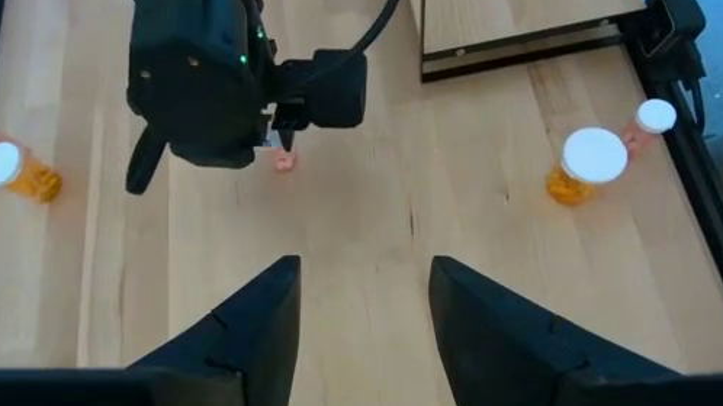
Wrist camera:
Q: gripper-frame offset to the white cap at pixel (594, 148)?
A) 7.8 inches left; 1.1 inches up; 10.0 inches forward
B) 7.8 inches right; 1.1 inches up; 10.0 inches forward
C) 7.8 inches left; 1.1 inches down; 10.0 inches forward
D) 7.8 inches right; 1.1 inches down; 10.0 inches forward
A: D
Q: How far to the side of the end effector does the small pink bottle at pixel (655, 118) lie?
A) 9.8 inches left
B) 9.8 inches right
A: B
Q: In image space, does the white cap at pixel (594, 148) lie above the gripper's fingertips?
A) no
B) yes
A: B
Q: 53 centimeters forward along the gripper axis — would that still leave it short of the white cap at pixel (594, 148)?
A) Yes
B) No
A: B
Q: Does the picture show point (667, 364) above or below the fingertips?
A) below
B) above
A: A
